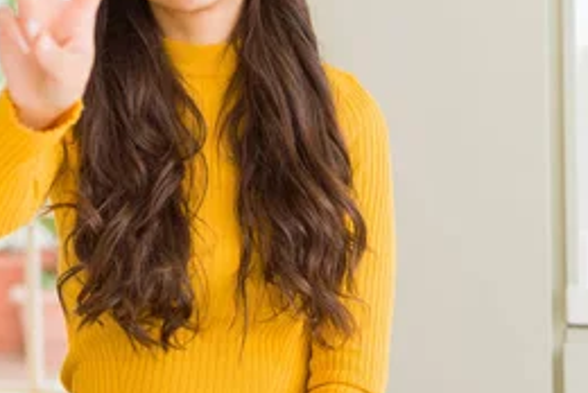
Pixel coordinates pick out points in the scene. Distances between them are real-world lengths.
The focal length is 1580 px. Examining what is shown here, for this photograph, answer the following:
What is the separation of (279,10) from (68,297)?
1.30ft

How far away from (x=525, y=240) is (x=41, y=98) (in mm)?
1260

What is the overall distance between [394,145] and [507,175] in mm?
187

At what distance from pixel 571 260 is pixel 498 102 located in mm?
266

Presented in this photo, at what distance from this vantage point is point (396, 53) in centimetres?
248

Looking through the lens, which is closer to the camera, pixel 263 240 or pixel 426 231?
pixel 263 240

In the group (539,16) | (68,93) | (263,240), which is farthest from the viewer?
(539,16)

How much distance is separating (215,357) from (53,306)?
6760 millimetres

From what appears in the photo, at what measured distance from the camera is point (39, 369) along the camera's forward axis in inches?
126

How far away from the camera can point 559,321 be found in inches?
96.3

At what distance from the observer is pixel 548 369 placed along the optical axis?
2.43 m

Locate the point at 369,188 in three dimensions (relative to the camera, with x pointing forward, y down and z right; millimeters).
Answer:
(1784, -9, 85)

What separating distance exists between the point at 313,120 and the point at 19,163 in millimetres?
407

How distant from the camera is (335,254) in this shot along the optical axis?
5.53ft

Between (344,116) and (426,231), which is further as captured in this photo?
(426,231)

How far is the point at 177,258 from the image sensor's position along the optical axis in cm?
164

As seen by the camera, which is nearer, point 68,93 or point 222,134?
point 68,93

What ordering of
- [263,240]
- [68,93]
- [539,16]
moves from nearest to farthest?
[68,93]
[263,240]
[539,16]

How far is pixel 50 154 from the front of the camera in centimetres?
163

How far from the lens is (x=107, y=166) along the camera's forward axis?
170cm

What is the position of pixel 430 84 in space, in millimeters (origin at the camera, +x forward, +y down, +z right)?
(2459, -174, 213)

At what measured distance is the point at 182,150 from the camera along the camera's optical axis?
1699 millimetres

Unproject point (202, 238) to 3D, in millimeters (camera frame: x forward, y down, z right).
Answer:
(1689, 44, -97)
